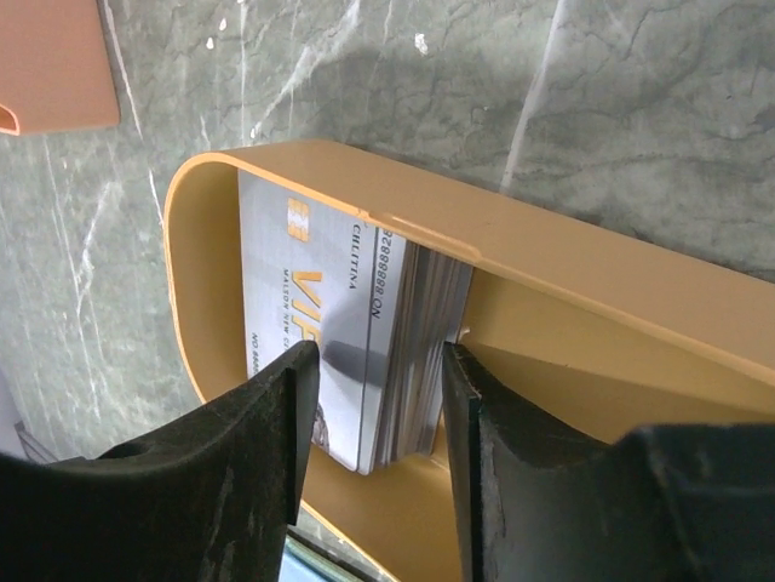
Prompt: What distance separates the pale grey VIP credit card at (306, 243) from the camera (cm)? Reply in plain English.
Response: Depth: 13.8 centimetres.

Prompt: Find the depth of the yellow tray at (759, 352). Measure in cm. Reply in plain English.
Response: Its depth is about 7.3 centimetres.

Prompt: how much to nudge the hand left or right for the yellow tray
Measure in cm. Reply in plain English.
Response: I'd say 5.6 centimetres right.

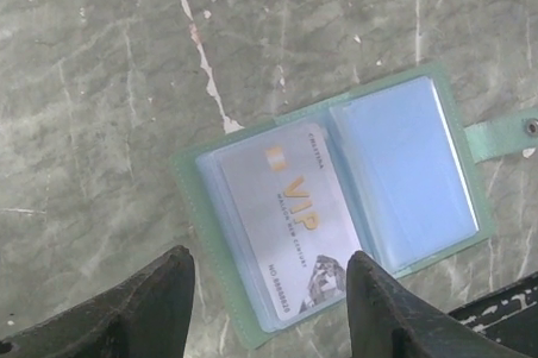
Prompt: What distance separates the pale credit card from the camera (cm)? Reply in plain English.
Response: Depth: 25.2 centimetres.

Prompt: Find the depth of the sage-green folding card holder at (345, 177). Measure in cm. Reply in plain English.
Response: Its depth is about 26.5 centimetres.

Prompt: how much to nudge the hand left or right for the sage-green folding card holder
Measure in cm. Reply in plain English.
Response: I'd say 3.4 centimetres right.

